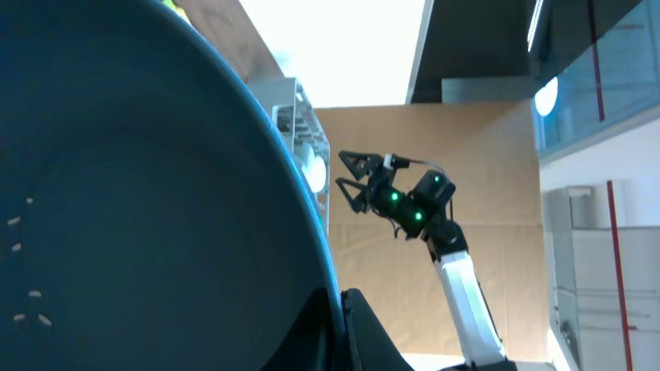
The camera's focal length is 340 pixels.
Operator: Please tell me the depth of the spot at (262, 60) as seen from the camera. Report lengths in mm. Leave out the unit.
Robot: 769
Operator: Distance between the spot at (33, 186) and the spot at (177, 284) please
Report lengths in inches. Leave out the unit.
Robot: 2.6
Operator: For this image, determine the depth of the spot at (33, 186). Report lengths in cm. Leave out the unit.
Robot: 12.4
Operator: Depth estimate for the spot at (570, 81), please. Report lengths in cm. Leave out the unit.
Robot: 274.6
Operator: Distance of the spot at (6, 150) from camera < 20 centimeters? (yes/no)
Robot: Yes.
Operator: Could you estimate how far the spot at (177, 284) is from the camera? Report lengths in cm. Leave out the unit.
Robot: 12.1
